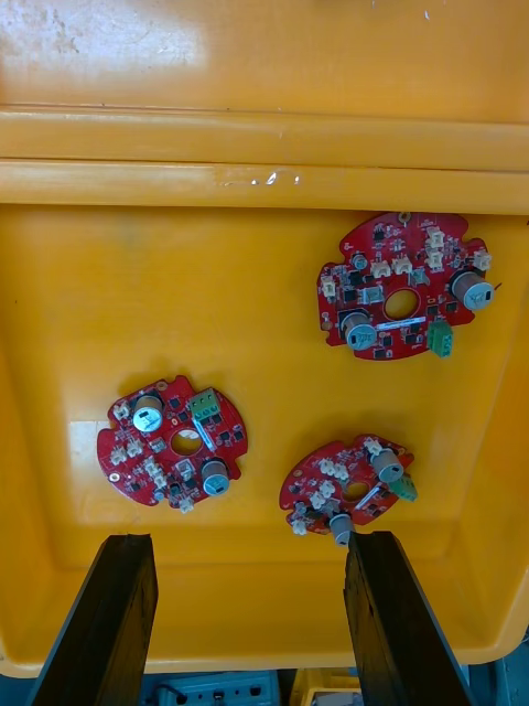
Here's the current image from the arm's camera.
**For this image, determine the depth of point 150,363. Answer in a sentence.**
That's 25.5 cm.

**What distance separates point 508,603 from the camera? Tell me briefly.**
27.2 cm from the camera.

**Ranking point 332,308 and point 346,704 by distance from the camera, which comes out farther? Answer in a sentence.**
The farther one is point 346,704.

